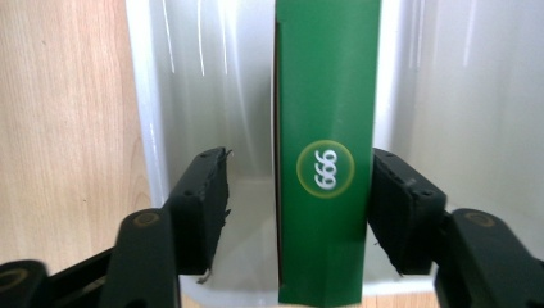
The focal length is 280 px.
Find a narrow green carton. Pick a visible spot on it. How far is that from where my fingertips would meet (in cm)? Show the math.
Where the fingertips would meet: at (293, 170), depth ≈ 11.2 cm
Narrow green carton: at (325, 60), depth ≈ 7.3 cm
Forward = object depth − fingertip depth = 7.3 − 11.2 = -3.9 cm
Right of the fingertips ≈ 0.5 cm
Down from the fingertips ≈ -3.1 cm
Total distance = √(forward² + right² + down²) = √((-3.9)² + 0.5² + (-3.1)²) = 5.0 cm
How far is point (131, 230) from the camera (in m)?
0.06
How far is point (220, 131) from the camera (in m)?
0.22
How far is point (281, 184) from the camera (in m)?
0.08
